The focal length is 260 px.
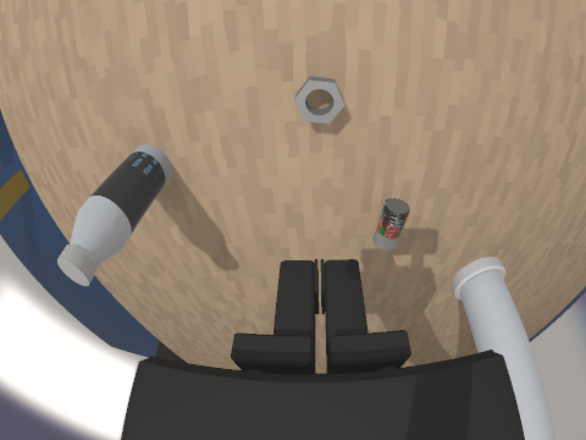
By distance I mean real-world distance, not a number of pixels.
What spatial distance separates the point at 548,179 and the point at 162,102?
0.42 metres

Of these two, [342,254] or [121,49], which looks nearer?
[121,49]

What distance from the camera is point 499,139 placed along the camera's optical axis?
0.607 feet

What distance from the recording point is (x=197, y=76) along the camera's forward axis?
179 mm

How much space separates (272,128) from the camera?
0.21 metres

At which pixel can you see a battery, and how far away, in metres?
[391, 224], 0.235 metres

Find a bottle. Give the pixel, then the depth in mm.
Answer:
(114, 212), 163 mm

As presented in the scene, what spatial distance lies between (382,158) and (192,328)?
0.50m

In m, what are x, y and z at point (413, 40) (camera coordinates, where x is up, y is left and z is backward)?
(0.134, -0.086, -0.146)

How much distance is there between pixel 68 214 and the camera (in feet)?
0.99

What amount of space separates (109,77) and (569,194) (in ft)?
1.82

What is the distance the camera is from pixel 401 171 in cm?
22.4

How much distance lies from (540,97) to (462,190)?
0.435 feet

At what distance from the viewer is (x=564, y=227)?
0.24 meters

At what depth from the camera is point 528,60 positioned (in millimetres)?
128

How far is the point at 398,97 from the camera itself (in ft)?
0.59

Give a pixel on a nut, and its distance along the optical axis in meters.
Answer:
(319,113), 0.185 meters

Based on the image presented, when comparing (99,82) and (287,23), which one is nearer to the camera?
(287,23)

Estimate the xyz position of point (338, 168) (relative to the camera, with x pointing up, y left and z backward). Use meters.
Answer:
(0.047, -0.041, -0.228)

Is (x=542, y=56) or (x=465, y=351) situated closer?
(x=542, y=56)
